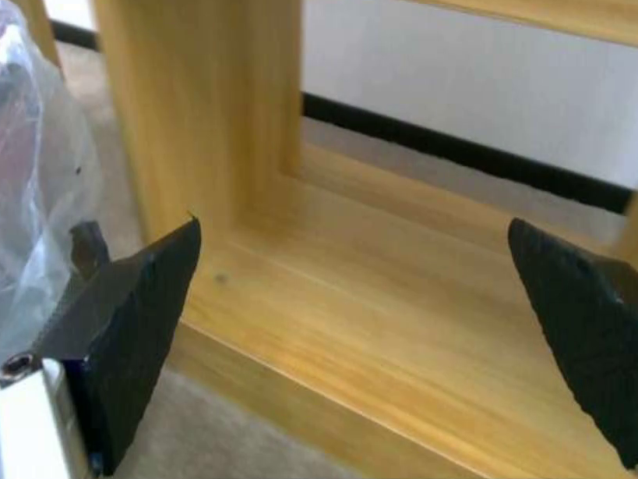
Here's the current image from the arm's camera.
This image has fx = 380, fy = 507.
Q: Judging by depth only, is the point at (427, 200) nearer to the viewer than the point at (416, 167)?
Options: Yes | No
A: Yes
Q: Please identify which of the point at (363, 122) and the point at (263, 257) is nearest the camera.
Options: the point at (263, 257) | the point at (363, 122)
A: the point at (263, 257)
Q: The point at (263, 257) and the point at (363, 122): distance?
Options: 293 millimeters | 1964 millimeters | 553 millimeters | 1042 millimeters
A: 553 millimeters
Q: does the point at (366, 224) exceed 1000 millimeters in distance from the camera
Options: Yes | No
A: No
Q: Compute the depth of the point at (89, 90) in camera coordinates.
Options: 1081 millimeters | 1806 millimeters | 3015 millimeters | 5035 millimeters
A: 1081 millimeters
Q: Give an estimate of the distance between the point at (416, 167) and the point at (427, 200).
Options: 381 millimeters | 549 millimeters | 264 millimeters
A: 264 millimeters
